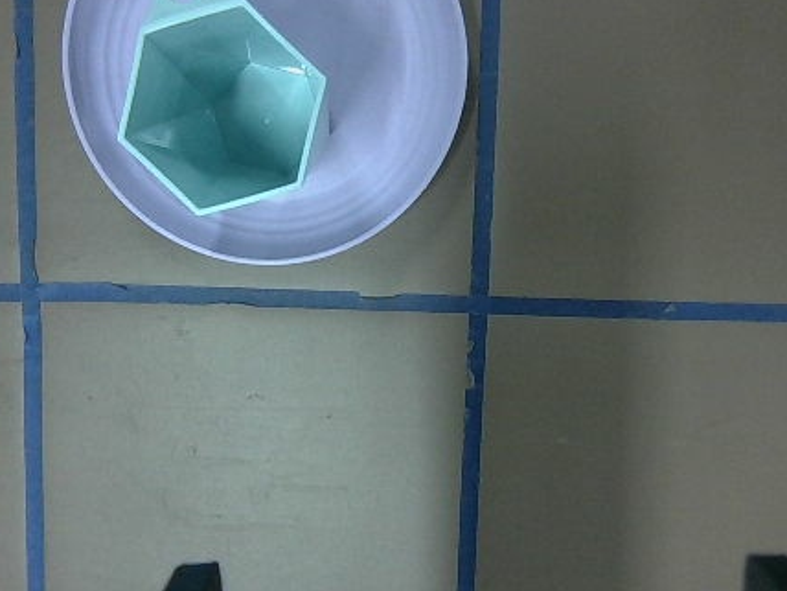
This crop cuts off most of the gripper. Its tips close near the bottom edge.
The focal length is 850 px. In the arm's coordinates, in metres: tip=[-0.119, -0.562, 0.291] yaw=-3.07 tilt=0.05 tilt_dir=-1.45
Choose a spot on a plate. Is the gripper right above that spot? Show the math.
Plate: pixel (390, 48)
Where the gripper would land: (440, 343)
Gap right in the picture ≈ -0.023 m
Gap up in the picture ≈ 0.154 m
Picture right, in the arm's axes = (cos(yaw), sin(yaw)) = (cos(-3.07), sin(-3.07)) = (-0.997, -0.072)
Picture up, in the arm's axes = (-sin(yaw), cos(yaw)) = (0.072, -0.997)
Move = gap right × picture right + gap up × picture up = -0.023 × (-0.997, -0.072) + 0.154 × (0.072, -0.997) = (0.034, -0.152) m
Goal = tip + move = (-0.119, -0.562) + (0.034, -0.152) = (-0.085, -0.714) m
Length of the move = √(0.034² + (-0.152)²) = 0.156 m
Lined up (within 0.02 m)? 0.156 ≥ 0.02, so no
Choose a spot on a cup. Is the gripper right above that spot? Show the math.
Cup: pixel (219, 111)
Where the gripper would land: (440, 343)
Gap right in the picture ≈ -0.111 m
Gap up in the picture ≈ 0.124 m
Picture right, in the arm's axes = (cos(yaw), sin(yaw)) = (cos(-3.07), sin(-3.07)) = (-0.997, -0.072)
Picture up, in the arm's axes = (-sin(yaw), cos(yaw)) = (0.072, -0.997)
Move = gap right × picture right + gap up × picture up = -0.111 × (-0.997, -0.072) + 0.124 × (0.072, -0.997) = (0.120, -0.116) m
Goal = tip + move = (-0.119, -0.562) + (0.120, -0.116) = (0.001, -0.678) m
Length of the move = √(0.120² + (-0.116)²) = 0.167 m
Lined up (within 0.02 m)? 0.167 ≥ 0.02, so no
